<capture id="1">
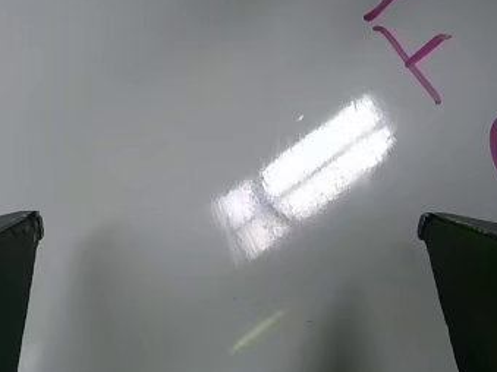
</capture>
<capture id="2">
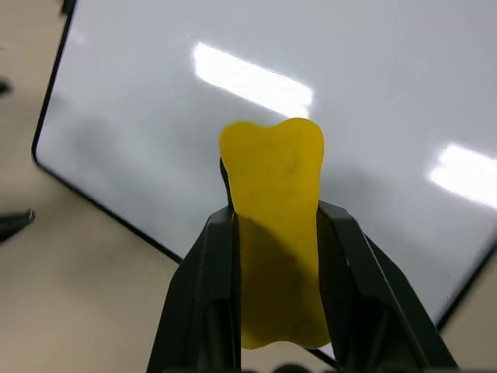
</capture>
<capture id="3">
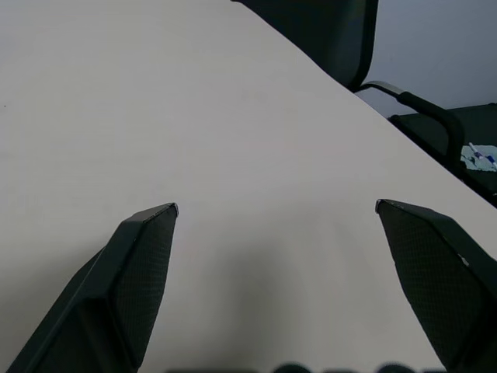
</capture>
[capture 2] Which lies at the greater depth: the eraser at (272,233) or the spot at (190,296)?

the eraser at (272,233)

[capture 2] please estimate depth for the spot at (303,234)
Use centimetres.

9.1 cm

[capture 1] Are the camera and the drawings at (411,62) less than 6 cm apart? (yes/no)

no

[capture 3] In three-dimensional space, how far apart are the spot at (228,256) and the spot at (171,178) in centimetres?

5.7 cm

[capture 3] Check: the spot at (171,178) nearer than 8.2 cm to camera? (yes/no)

no

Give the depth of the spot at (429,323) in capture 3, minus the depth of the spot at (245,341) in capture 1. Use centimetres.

-5.2 cm

